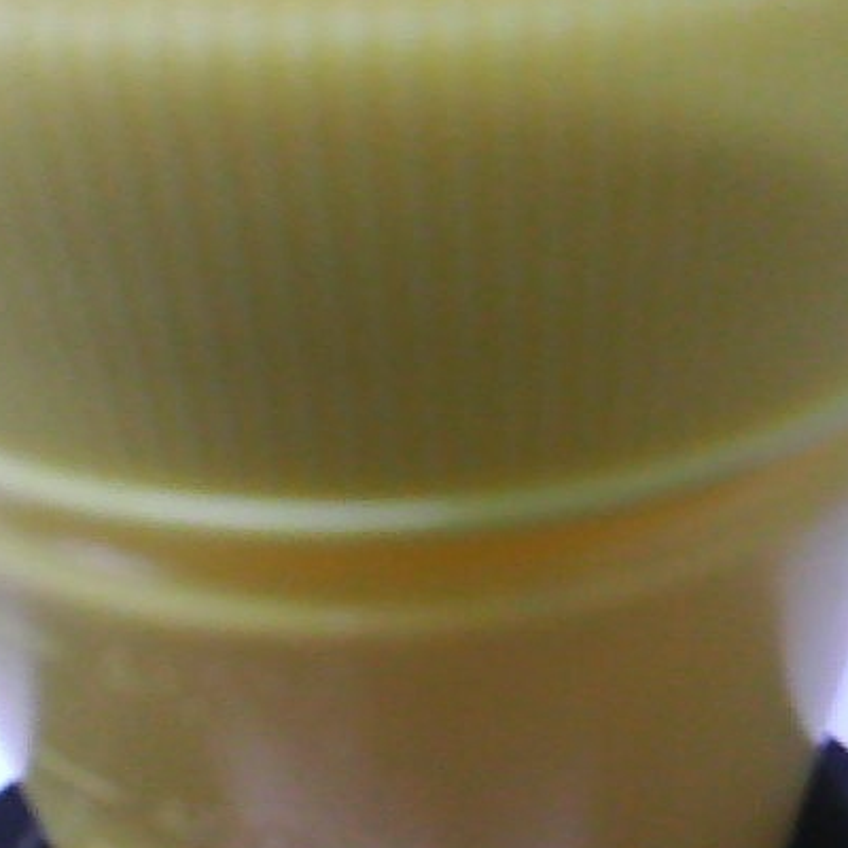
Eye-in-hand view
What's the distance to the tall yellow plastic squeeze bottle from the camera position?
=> 72 mm
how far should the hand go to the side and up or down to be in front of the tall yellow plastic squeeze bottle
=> 6 mm left / 50 mm up
